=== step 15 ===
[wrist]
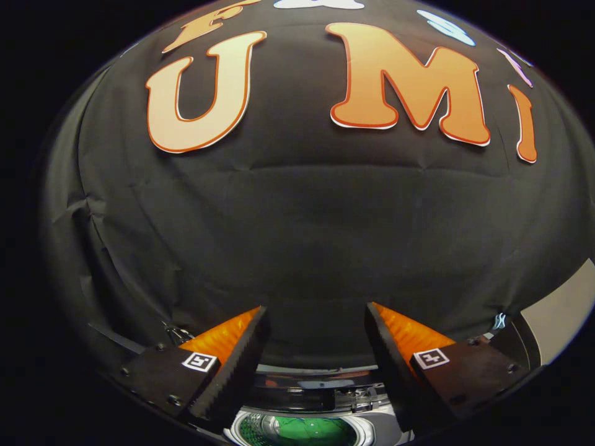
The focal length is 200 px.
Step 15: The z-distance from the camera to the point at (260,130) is 0.310 metres.
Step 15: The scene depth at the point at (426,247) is 0.387 metres.
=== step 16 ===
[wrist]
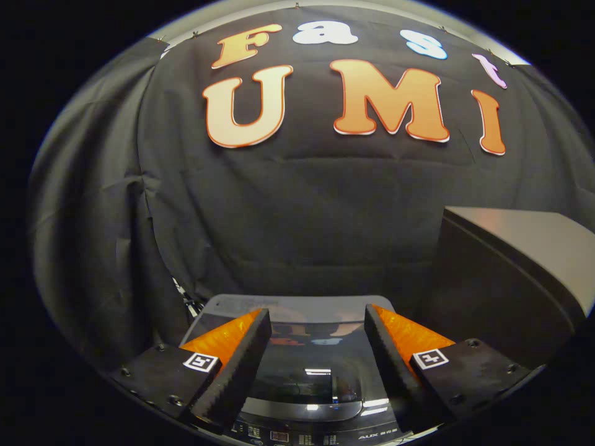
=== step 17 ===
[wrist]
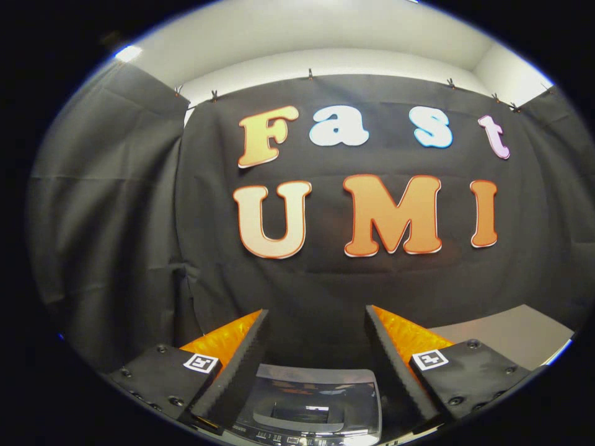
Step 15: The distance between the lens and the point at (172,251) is 0.503 metres.
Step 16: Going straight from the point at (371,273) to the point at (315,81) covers 0.745 metres.
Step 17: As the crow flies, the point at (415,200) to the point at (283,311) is 0.698 metres.
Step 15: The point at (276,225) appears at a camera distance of 0.403 metres.
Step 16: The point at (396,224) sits 0.565 metres from the camera.
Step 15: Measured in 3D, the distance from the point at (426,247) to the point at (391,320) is 0.366 metres.
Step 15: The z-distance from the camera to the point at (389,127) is 0.277 metres.
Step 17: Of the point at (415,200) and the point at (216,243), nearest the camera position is the point at (415,200).
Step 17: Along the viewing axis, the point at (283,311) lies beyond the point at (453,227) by 0.165 metres.
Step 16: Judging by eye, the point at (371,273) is 0.643 metres from the camera.
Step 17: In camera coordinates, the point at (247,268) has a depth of 0.770 metres.
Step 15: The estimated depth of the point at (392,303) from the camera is 0.487 metres.
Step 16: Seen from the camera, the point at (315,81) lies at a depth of 0.440 metres.
